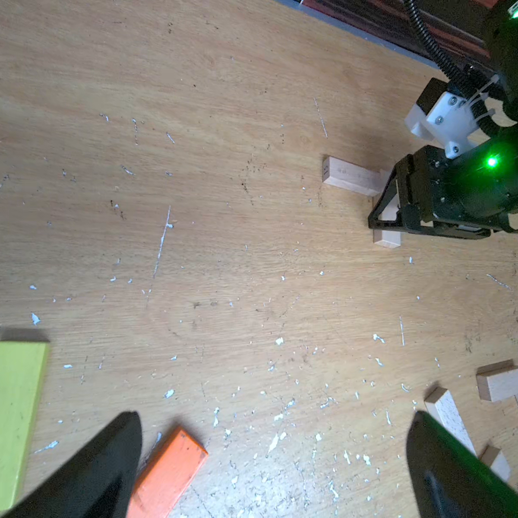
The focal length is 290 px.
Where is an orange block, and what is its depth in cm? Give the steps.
Location: (172, 468)
Opposite edges: (146, 467), (182, 492)
Size in the image = sqrt((182 - 146)^2 + (492 - 467)^2) = 44 px
Real size ≈ 3.1 cm
Depth = focal length * real size / size in the image = 290 * 3.1 / 44 = 20.4 cm
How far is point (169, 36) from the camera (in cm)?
29.3
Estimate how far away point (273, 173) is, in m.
0.31
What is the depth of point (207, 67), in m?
0.30
